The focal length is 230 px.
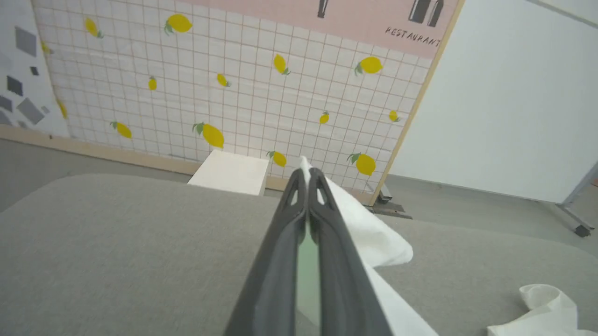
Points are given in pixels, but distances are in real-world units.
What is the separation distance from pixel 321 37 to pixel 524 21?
773 millimetres

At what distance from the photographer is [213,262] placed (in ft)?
0.856

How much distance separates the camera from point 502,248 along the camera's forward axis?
389 mm

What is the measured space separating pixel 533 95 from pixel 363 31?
84.7 cm

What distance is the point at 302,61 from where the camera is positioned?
710 mm

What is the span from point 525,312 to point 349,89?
25.76 inches

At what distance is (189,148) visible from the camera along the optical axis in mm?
875

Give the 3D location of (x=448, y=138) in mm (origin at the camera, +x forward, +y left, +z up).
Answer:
(1027, -688, 92)

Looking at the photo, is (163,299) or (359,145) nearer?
(163,299)

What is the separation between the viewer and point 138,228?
28.3cm

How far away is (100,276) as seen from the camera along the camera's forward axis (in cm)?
22.3

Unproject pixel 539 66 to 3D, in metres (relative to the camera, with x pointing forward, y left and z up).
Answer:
(0.850, -0.960, 0.367)

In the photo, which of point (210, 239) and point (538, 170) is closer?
point (210, 239)

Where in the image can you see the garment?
(373,233)

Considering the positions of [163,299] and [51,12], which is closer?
[163,299]

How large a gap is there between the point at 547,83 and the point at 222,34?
1275 mm

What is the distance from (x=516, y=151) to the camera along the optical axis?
1.045m

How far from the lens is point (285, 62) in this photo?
71.4cm
